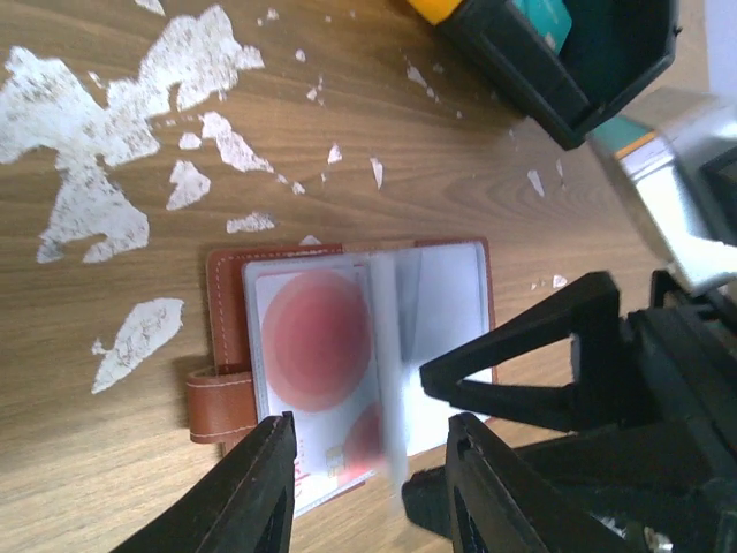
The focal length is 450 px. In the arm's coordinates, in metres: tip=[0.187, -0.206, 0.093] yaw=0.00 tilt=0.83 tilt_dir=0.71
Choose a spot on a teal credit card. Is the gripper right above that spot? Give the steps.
Teal credit card: at (548, 16)
Going straight down, the gripper lands at: (232, 394)
Gap right in the picture ≈ 0.190 m
Gap up in the picture ≈ 0.202 m
Picture right, in the arm's axes = (cos(yaw), sin(yaw)) = (cos(0.00), sin(0.00)) = (1.000, 0.000)
Picture up, in the arm's axes = (-sin(yaw), cos(yaw)) = (0.000, 1.000)
Move = gap right · picture right + gap up · picture up = 0.190 · (1.000, 0.000) + 0.202 · (0.000, 1.000) = (0.190, 0.202) m
Goal = tip + move = (0.187, -0.206) + (0.190, 0.202) = (0.377, -0.004) m
Length of the move = √(0.190² + 0.202²) = 0.277 m
Lined up (within 0.02 m)? 0.277 ≥ 0.02, so no
